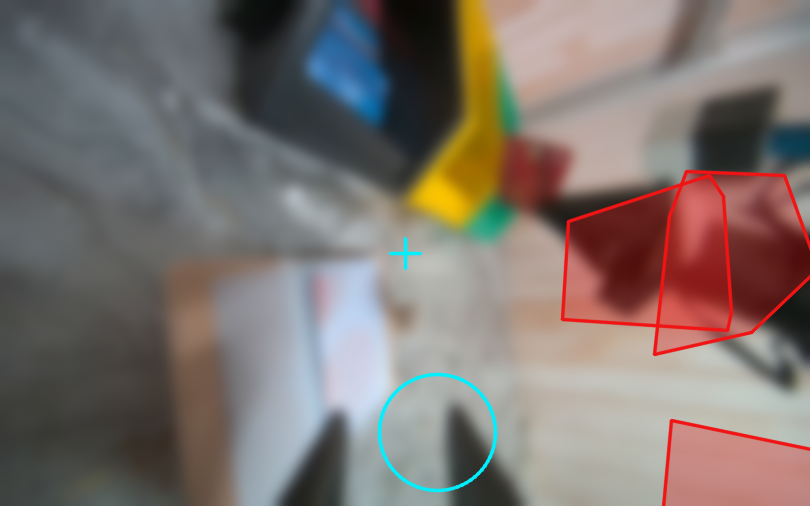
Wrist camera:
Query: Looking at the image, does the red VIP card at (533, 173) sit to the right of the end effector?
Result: yes
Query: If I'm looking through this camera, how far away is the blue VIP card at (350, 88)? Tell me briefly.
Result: I'd estimate 0.178m.
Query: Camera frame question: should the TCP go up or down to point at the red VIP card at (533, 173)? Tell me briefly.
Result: Up, toward the red VIP card at (533, 173).
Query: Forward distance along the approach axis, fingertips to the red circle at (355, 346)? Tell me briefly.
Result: Looks like 0.074m.
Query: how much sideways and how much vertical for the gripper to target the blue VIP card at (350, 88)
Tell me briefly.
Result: 0.026m left and 0.098m up, roughly.
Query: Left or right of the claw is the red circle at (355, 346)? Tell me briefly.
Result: Confirmed: left.
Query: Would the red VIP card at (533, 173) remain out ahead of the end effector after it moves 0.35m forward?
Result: no
